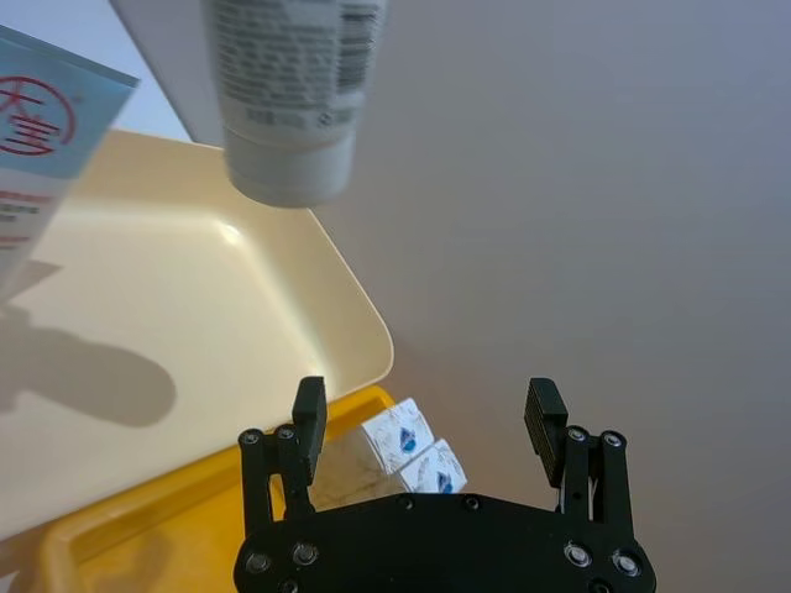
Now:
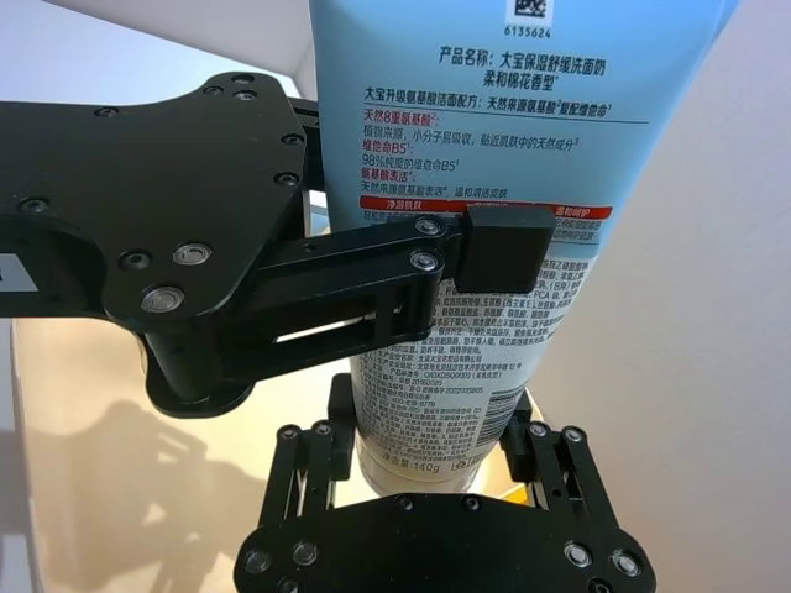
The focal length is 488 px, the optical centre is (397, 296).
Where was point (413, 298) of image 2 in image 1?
moved
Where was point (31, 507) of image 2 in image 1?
out of view
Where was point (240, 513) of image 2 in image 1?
[52, 438]
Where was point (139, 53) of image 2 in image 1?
out of view
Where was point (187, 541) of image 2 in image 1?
out of view
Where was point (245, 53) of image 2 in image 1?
out of view
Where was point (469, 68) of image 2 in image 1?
out of view
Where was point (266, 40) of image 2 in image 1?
out of view
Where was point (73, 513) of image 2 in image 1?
out of view
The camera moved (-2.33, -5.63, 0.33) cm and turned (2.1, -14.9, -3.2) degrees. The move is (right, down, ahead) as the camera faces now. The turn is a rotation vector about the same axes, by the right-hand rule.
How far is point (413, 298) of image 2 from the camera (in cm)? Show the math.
In image 1: it moved, so can't triangulate
Depth by eye ≈ 9.1 cm
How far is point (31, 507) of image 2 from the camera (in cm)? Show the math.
In image 1: out of view, so can't triangulate
Depth by eye ≈ 25.6 cm
